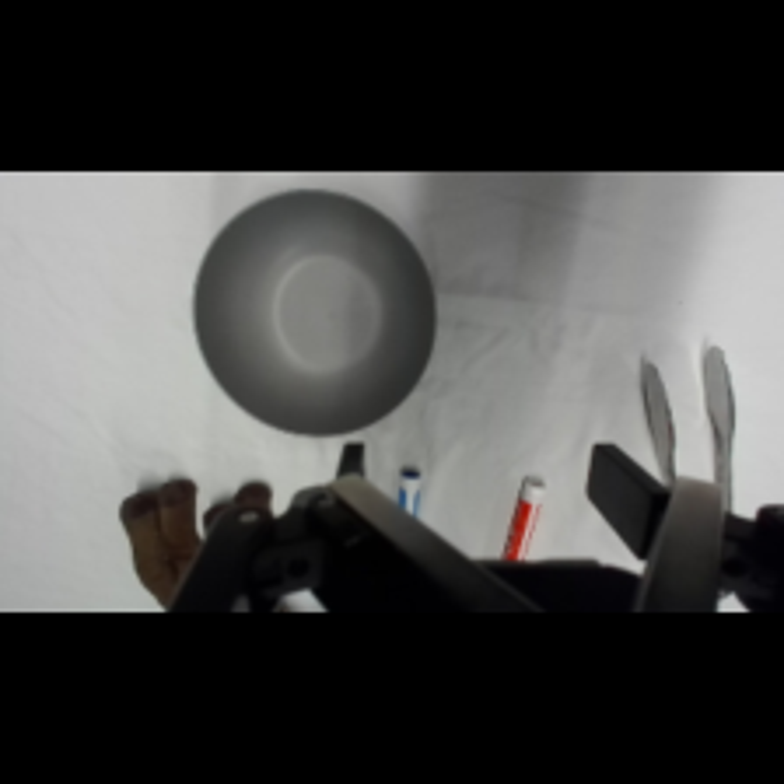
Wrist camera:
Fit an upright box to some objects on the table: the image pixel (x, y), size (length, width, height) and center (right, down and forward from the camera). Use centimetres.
gray bowl: [313, 309]; [17.8, 17.3, 5.2]; [-5.6, -6.1, 33.6] cm

